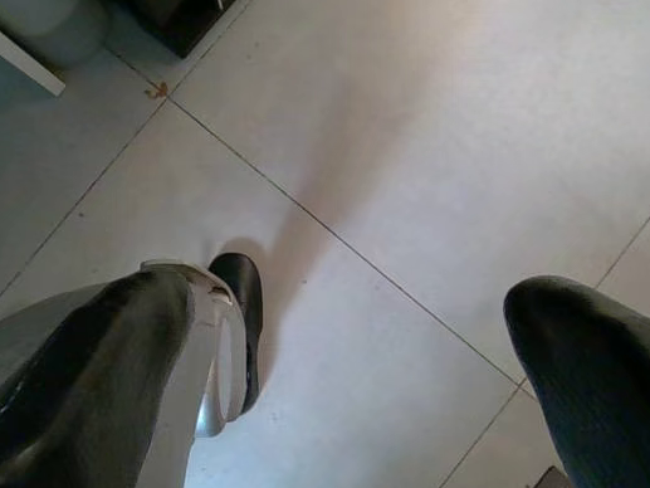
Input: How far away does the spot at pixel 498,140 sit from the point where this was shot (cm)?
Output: 67.5
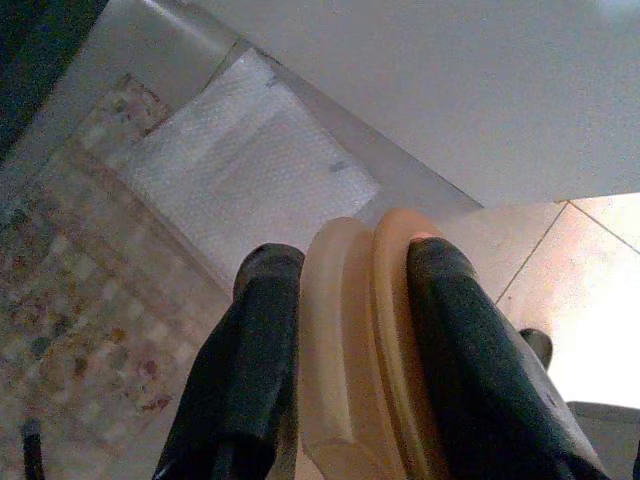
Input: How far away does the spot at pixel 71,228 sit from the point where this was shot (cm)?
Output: 64.3
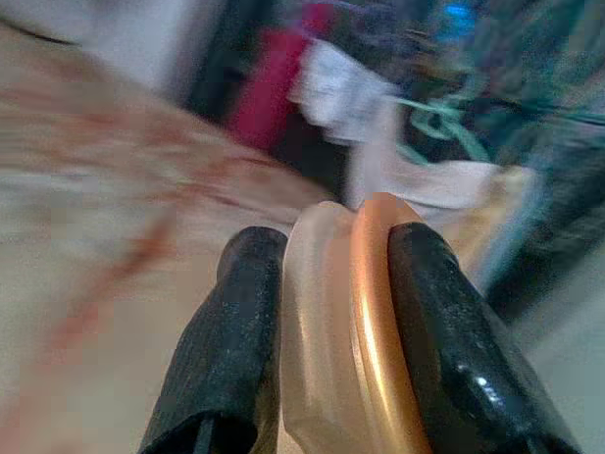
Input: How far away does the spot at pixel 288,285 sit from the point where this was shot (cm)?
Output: 7.9
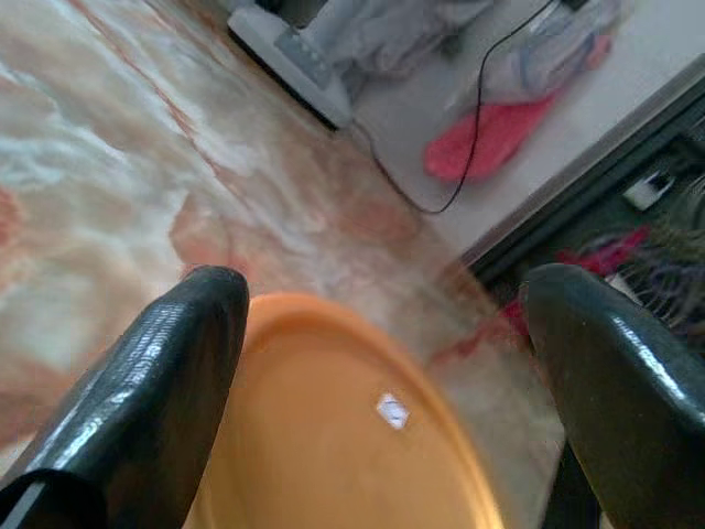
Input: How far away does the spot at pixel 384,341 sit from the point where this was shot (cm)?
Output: 22.2
